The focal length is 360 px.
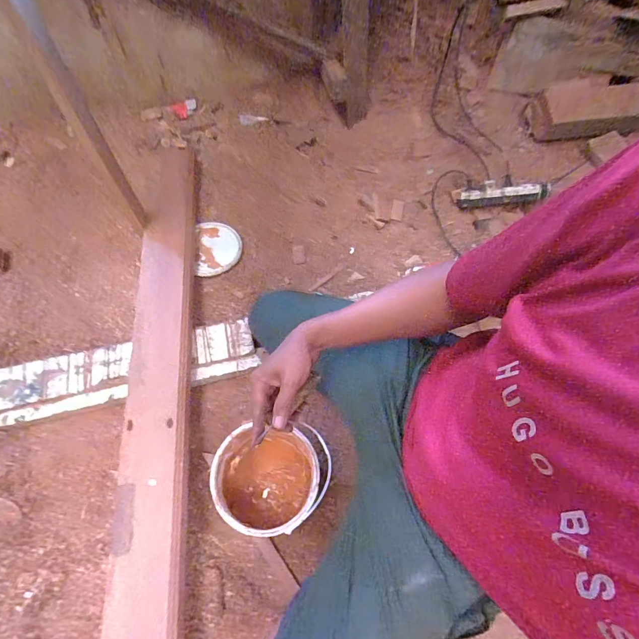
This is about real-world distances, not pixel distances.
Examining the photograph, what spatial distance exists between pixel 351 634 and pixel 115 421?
2.139 ft

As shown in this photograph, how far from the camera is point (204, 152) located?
125.2 centimetres

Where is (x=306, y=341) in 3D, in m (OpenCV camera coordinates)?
(-0.017, 0.030, 0.493)

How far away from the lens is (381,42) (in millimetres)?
1357

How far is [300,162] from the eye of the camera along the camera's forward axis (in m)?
1.259

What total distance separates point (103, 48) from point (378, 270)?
3.856ft

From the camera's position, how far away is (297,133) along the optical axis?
1346 millimetres

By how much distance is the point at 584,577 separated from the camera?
0.602 feet

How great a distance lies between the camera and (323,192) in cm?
116.7

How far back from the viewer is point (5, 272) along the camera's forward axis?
0.984 m

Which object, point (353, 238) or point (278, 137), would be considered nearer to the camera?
point (353, 238)

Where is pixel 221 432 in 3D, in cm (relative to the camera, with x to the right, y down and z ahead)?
(-22.6, 26.1, 84.6)

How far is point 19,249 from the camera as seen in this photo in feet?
3.307

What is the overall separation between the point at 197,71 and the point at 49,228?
0.744 metres

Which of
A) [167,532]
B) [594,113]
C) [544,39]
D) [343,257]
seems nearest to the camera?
[167,532]

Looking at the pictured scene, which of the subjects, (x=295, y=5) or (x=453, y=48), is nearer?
(x=295, y=5)

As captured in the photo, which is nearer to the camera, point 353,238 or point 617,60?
point 353,238

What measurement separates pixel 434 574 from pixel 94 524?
0.694 m

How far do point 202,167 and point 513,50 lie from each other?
1097 millimetres

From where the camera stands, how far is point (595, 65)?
1.311m

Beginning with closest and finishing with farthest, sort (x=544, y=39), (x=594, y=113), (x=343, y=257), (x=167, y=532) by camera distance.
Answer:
1. (x=167, y=532)
2. (x=343, y=257)
3. (x=544, y=39)
4. (x=594, y=113)

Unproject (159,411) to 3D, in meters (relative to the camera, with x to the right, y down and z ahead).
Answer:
(-0.334, 0.192, 0.765)

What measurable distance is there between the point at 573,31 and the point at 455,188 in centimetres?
71.8
